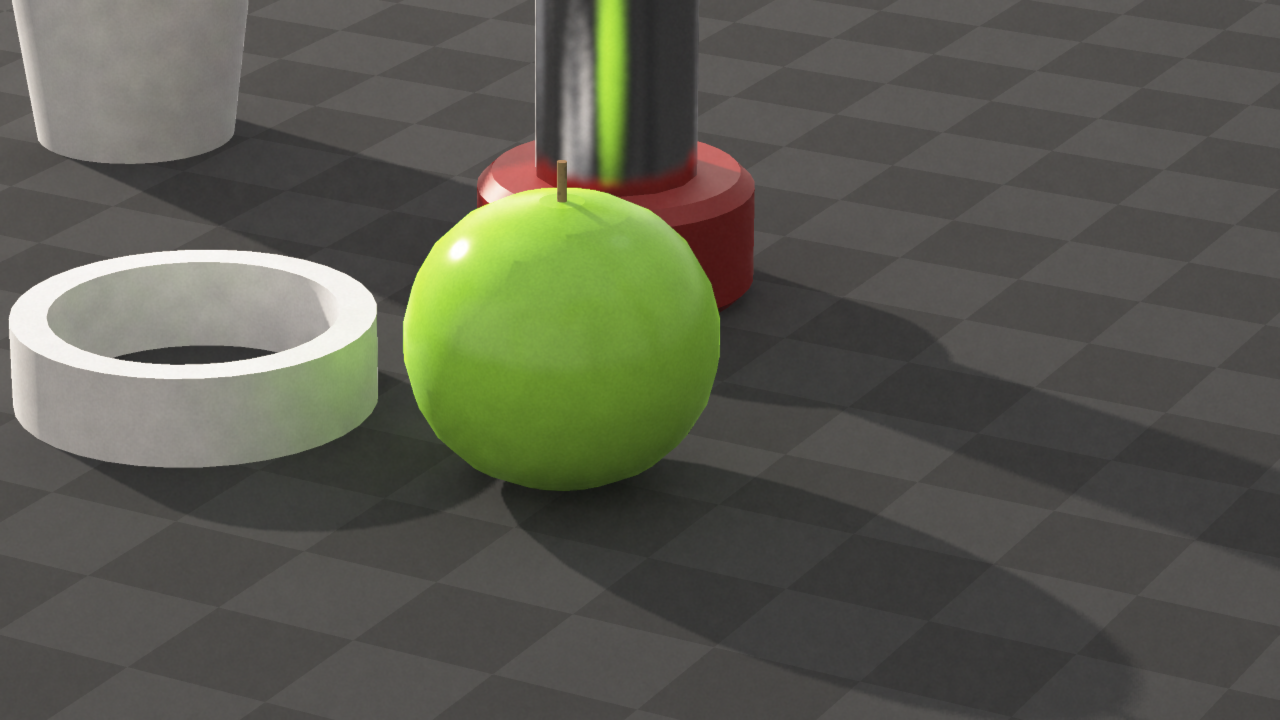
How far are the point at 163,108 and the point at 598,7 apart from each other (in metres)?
0.197

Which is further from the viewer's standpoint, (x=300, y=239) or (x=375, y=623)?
(x=300, y=239)

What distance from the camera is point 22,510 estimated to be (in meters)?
1.033

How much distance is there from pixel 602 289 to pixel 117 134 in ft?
1.020

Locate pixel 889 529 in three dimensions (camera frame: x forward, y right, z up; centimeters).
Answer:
(102.6, 6.1, -4.1)

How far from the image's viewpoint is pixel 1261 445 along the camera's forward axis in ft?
3.536

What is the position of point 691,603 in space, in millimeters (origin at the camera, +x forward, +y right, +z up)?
(985, 12, -57)

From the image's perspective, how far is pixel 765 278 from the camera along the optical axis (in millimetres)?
1191

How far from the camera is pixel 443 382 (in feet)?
3.345

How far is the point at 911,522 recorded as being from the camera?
3.380 feet

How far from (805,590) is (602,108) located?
0.651 feet

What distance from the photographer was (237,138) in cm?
130.5

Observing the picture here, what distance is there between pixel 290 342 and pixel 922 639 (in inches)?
9.36

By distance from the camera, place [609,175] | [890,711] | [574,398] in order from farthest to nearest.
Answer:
[609,175] > [574,398] > [890,711]

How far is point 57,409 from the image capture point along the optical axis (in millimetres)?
1066

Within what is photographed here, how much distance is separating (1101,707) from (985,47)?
499 millimetres

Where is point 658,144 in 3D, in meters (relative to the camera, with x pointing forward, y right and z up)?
(1.147, 0.005, 0.059)

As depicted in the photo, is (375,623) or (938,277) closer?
(375,623)

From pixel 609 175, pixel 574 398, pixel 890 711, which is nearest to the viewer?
pixel 890 711

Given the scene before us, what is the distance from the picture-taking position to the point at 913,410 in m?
1.098

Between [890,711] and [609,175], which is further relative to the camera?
[609,175]

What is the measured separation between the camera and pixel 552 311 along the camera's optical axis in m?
1.006

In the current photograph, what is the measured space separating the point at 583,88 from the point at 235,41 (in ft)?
0.605
